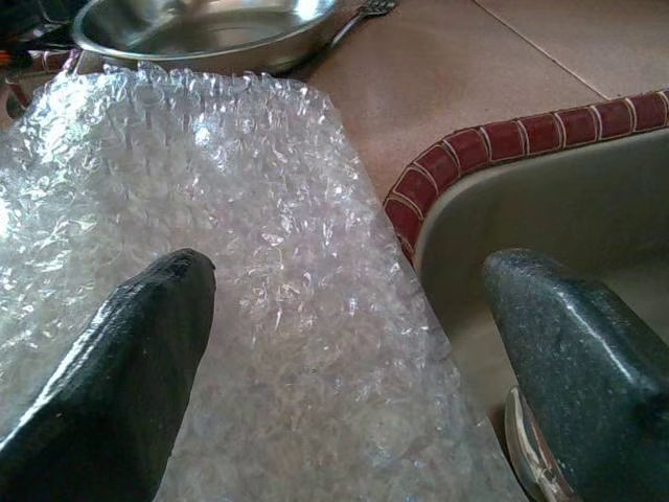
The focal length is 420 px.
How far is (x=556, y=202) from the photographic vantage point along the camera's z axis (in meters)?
0.227

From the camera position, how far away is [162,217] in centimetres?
13.1

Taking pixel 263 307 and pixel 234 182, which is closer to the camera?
pixel 263 307

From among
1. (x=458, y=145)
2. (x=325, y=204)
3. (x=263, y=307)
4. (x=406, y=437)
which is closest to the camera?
(x=406, y=437)

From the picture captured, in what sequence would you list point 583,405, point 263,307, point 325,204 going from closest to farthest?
point 583,405, point 263,307, point 325,204

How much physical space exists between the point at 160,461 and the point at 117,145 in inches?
4.37

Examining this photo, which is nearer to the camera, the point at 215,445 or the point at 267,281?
the point at 215,445

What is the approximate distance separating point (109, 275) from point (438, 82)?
209 millimetres

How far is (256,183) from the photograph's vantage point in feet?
0.459

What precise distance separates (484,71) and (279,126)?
0.156m

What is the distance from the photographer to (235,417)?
3.64 inches

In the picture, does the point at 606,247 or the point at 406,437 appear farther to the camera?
the point at 606,247

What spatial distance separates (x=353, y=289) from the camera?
112mm

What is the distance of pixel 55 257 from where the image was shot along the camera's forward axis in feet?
0.402

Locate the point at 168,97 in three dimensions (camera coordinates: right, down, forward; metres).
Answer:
(-0.060, -0.054, 0.153)

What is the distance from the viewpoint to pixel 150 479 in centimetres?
6.4

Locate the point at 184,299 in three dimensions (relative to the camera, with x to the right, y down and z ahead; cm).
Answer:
(-2.9, 1.1, 8.1)

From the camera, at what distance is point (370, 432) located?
0.089 metres

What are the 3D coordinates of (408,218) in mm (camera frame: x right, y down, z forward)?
(31, -11, 176)

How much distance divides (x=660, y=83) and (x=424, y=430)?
24.5 centimetres

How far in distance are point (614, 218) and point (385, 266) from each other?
0.659 feet

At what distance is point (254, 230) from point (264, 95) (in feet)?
0.224

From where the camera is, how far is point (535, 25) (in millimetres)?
286
